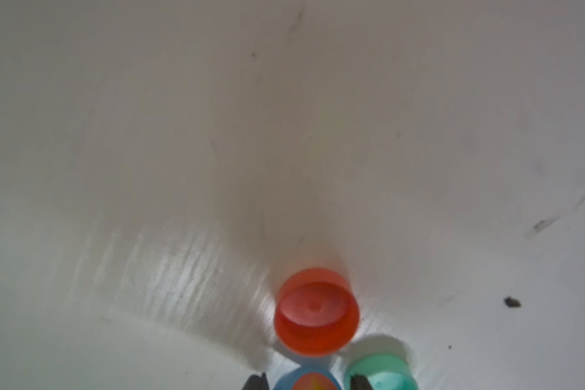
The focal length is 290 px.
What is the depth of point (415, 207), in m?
0.09
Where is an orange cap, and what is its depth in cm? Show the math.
Position in the image: (316, 306)
Endpoints: (297, 272), (331, 353)
Size in pixels = √((331 - 297)² + (353 - 272)²) = 88 px
True size ≈ 2.9 cm
Depth = focal length · true size / size in pixels = 290 · 2.9 / 88 = 9.6 cm
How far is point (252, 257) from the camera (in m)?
0.09
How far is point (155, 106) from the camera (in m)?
0.07
